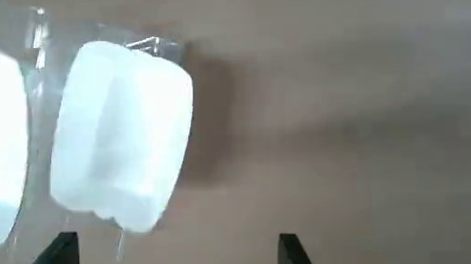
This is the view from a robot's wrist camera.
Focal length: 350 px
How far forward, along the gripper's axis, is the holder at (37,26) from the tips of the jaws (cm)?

28.5 cm

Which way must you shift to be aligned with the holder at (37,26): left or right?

left

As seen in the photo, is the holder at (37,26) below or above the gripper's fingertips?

above

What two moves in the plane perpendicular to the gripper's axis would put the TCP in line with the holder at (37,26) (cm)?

left by 19.2 cm, up by 13.6 cm

